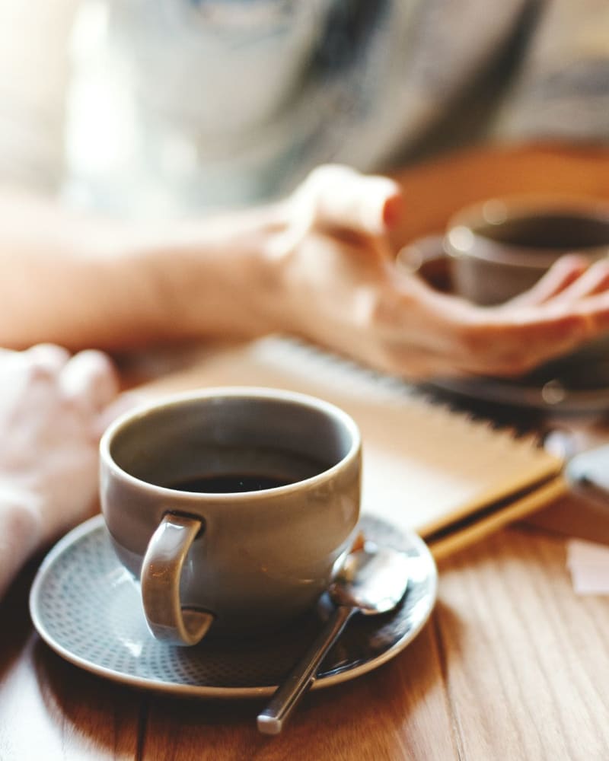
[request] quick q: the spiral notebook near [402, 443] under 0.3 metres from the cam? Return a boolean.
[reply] False
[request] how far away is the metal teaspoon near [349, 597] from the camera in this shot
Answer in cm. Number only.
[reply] 46.0
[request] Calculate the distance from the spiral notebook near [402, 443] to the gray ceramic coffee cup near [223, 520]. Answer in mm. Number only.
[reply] 204
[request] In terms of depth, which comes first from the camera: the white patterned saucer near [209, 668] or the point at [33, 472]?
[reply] white patterned saucer near [209, 668]
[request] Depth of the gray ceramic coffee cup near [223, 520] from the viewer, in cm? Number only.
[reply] 41.7
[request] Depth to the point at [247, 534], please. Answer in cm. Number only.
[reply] 42.0
